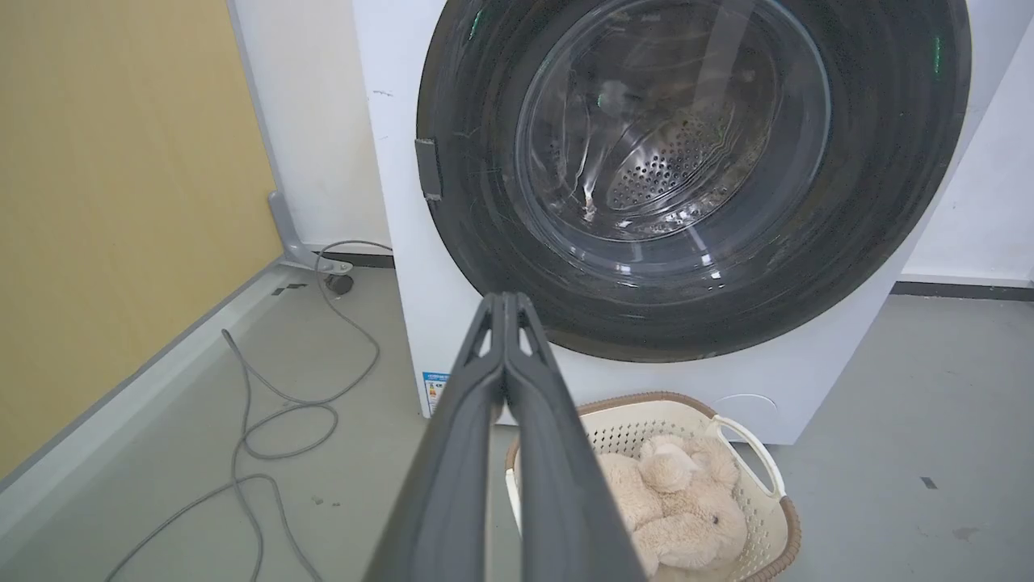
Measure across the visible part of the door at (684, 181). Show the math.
Physical span ≈ 49.0 cm
Edges: (420, 181), (939, 181)
Span in pixels = 939 - 420 = 519 px
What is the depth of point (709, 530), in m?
0.430
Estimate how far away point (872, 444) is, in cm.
65.3
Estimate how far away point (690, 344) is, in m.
0.480
